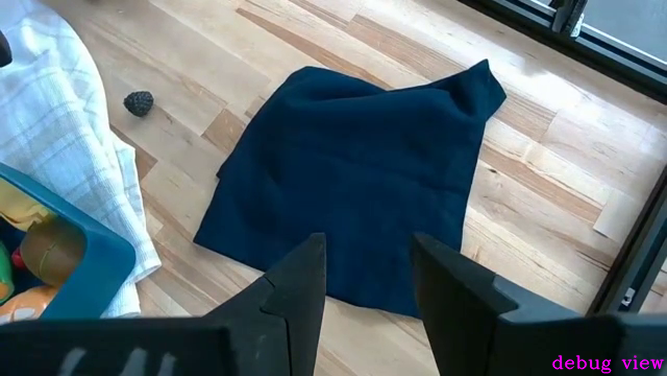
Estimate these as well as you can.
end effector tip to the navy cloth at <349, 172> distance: 20.1 centimeters
